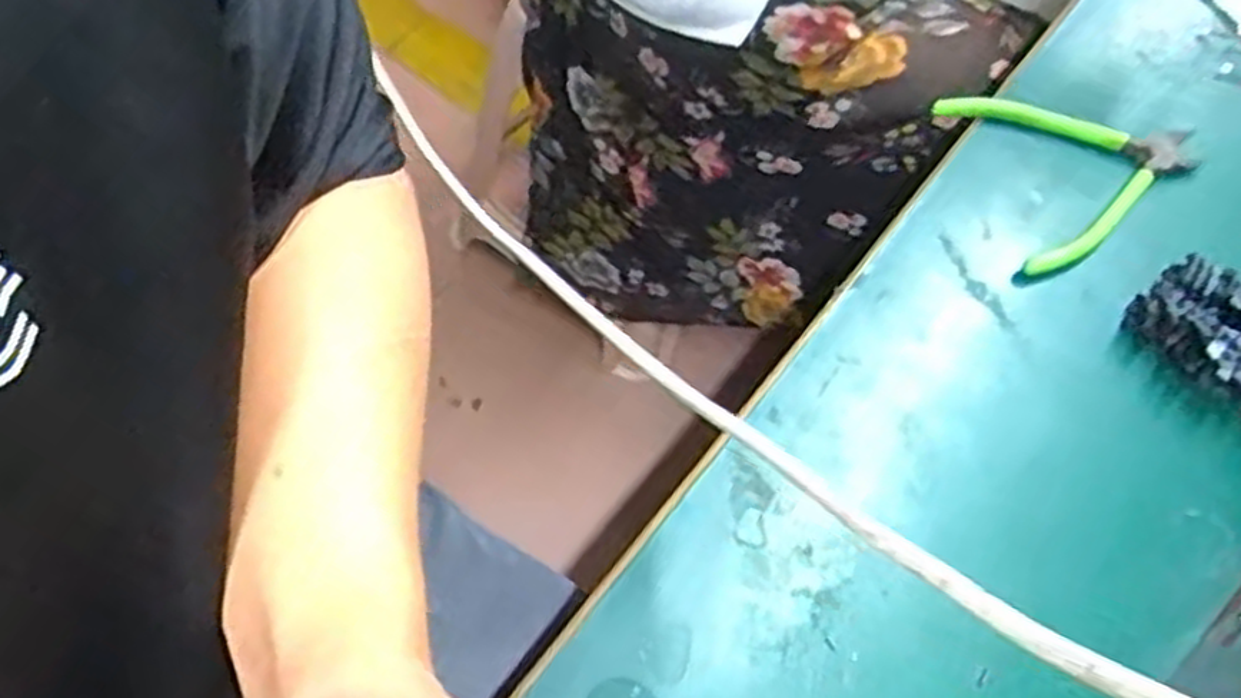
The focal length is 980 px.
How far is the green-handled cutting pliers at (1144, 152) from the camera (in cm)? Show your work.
Opposite edges: (930, 110), (1197, 164)
Real size across the view ~ 14.7 cm
Size in the image = sqrt((1197 - 930)**2 + (164 - 110)**2) = 272 px
Distance = focal length * real size / size in the image = 980 * 14.7 / 272 = 53.0 cm
